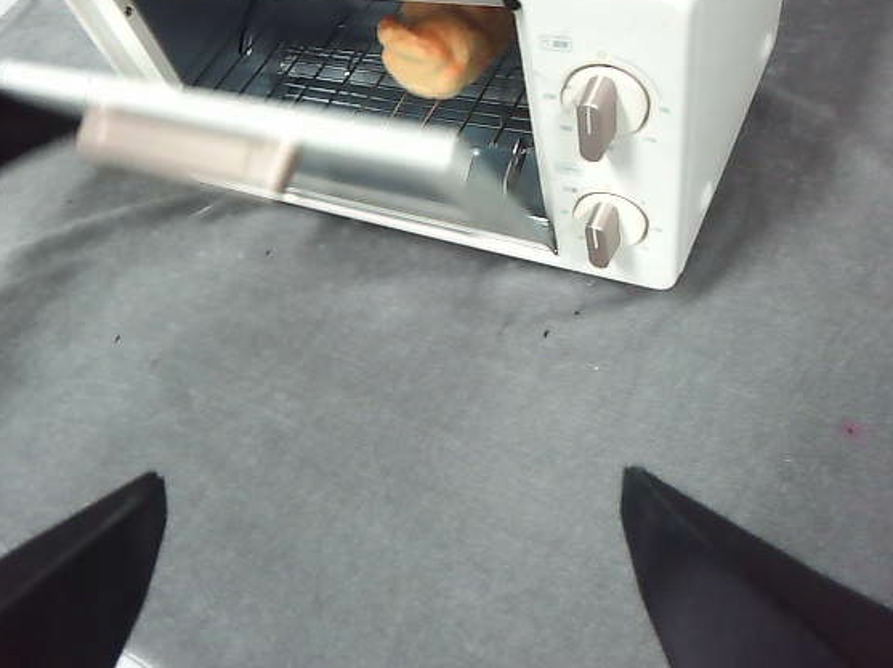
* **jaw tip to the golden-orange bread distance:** 316 mm
